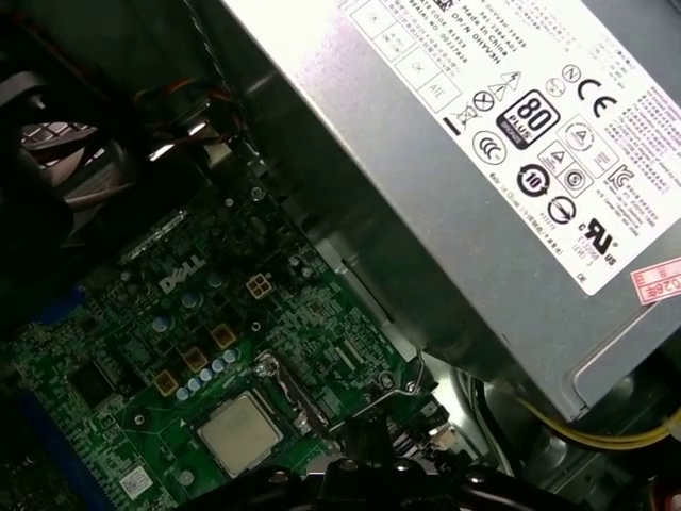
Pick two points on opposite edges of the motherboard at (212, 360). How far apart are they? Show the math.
True size ≈ 16.0 cm
Endpoints: (69, 443), (342, 286)
Size in the image = √((342 - 69)² + (443 - 286)²) = 315 px
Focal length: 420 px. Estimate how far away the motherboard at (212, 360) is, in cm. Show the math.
Distance from the camera = focal length × true size / size in the image = 420 × 16.0 / 315 = 21.3 cm
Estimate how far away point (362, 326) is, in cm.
22.1
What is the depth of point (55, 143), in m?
0.142
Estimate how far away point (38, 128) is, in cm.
14.2
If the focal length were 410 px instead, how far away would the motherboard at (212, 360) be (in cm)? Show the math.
Distance from the camera = focal length × true size / size in the image = 410 × 16.0 / 315 = 20.8 cm
